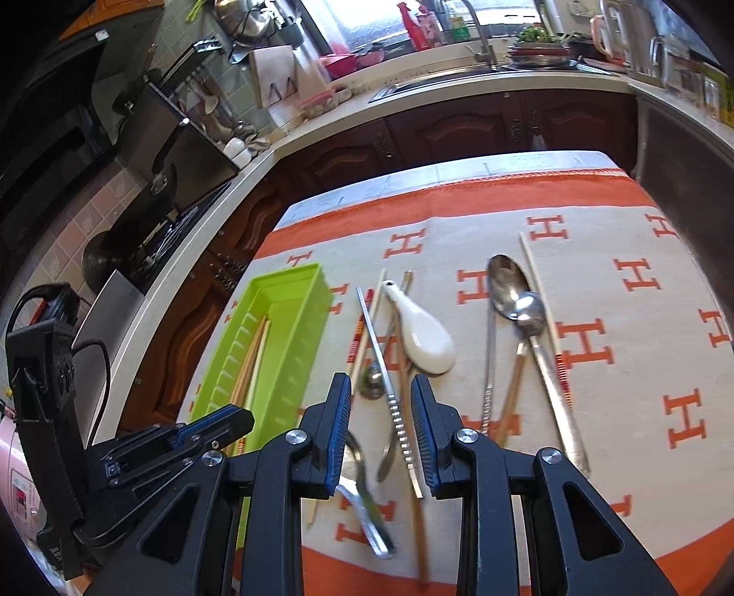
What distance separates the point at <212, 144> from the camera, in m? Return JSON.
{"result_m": 0.592}
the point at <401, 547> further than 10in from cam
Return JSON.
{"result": false}
